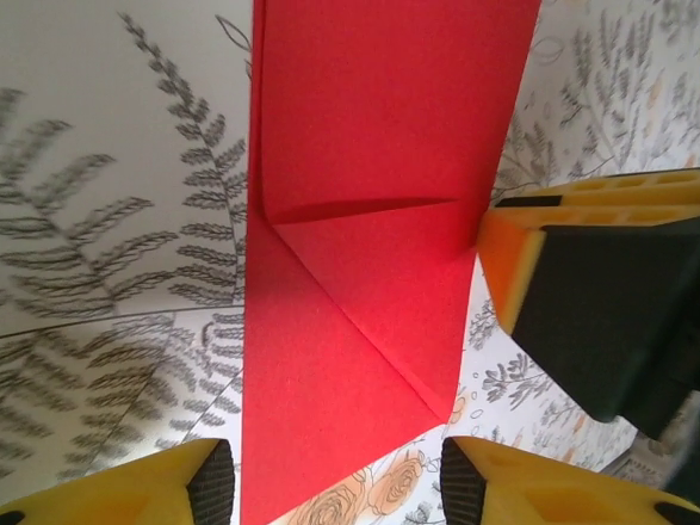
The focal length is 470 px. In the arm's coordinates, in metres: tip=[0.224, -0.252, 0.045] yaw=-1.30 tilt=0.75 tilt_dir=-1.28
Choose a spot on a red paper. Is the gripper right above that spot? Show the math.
Red paper: pixel (384, 100)
Spot straight below the gripper: (249, 388)
Gap right in the image ~ 0.045 m
Gap up in the image ~ 0.063 m
Image right, in the arm's axes = (cos(yaw), sin(yaw)) = (cos(-1.30), sin(-1.30)) = (0.267, -0.964)
Image up, in the arm's axes = (-sin(yaw), cos(yaw)) = (0.964, 0.267)
Move = gap right * image right + gap up * image up = 0.045 * (0.267, -0.964) + 0.063 * (0.964, 0.267) = (0.073, -0.027) m
Goal = tip + move = (0.224, -0.252) + (0.073, -0.027) = (0.297, -0.279) m
Distance to move = sqrt(0.073**2 + (-0.027)**2) = 0.078 m
Lined up (within 0.02 m)? 0.078 >= 0.02, so no
